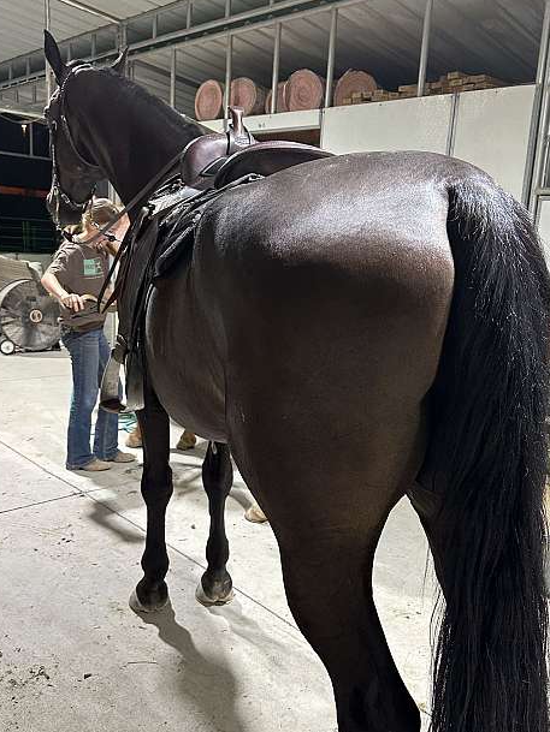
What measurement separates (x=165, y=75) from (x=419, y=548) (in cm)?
676

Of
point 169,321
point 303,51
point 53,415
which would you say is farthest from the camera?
point 303,51

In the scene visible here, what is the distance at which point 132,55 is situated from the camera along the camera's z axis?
286 inches

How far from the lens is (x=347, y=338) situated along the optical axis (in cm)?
113

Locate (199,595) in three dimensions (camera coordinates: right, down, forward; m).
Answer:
(-0.31, 0.94, 2.56)

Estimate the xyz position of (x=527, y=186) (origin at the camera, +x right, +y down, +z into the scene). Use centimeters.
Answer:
(167, -118, 416)

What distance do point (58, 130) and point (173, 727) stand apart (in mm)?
2443

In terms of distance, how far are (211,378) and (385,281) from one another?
0.65 m

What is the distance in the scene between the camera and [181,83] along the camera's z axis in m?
8.08

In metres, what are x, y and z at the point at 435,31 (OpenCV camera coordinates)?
(1.36, -2.82, 5.43)

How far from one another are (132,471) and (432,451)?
10.2 ft

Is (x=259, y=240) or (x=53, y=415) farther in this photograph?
(x=53, y=415)

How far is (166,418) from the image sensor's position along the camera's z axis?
2348 millimetres

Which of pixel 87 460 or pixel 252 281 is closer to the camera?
pixel 252 281

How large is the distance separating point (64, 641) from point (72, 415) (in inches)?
72.4

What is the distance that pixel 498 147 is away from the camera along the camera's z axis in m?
4.26

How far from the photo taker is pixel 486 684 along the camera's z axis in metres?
1.06

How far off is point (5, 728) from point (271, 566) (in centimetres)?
129

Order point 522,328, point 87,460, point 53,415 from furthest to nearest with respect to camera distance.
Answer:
point 53,415 → point 87,460 → point 522,328

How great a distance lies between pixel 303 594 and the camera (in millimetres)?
1250

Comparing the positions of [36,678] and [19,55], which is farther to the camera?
[19,55]

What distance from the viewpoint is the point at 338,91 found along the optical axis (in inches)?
215

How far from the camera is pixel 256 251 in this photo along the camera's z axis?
1.25m
